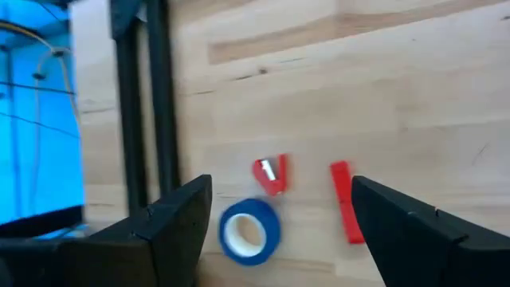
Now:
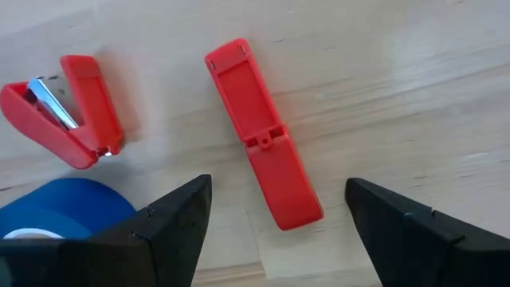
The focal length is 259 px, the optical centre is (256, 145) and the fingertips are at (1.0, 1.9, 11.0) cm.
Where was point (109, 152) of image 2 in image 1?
[281, 191]
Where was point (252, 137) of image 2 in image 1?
[343, 199]
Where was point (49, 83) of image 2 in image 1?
[268, 161]
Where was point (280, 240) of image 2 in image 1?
[346, 253]
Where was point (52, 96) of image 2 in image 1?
[269, 167]
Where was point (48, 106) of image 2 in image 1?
[266, 169]
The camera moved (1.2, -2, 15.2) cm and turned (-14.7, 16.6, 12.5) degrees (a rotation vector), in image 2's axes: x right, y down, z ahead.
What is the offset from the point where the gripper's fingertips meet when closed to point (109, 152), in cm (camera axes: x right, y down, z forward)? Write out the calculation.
Same point in image 1: (281, 191)
Lens distortion: small
Without the rotation = (281, 191) rotated by (14.7, -16.6, -12.5) degrees = (208, 126)
Shift in x = 208 - 109 = 99 px
Pixels from centre = 208 - 256 = -48 px
Depth = (focal length * move right - pixels from centre * move ahead) / shift = (259 * 1.2 - (-48) * 15.2) / 99 = (310.8 - (-729.6)) / 99 = 1040.4 / 99 = 10.5 cm
Right of the camera = (x - centre x) * depth / focal length = (109 - 256) * 10.5 / 259 = -6.0 cm
Down from the camera = (y - centre y) * depth / focal length = (152 - 145) * 10.5 / 259 = 0.3 cm
Offset = (right, down, depth) - fingertips = (-6.0, 0.3, 10.5) - (1.0, 1.9, 11.0) = (-7.0, -1.6, -0.5) cm
If I closed now, would that point be between the fingertips? no
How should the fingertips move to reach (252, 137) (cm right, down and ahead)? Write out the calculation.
Same point in image 1: (343, 199)
Lens distortion: small, but the shift is too small to rely on once the turn is undone
Depth ≈ 9.2 cm
Right of the camera = (x - centre x) * depth / focal length = (252 - 256) * 9.2 / 259 = -0.1 cm
Down from the camera = (y - centre y) * depth / focal length = (137 - 145) * 9.2 / 259 = -0.3 cm
Offset = (right, down, depth) - fingertips = (-0.1, -0.3, 9.2) - (1.0, 1.9, 11.0) = (-1.1, -2.2, -1.8) cm
If I closed now, would that point be between the fingertips? no
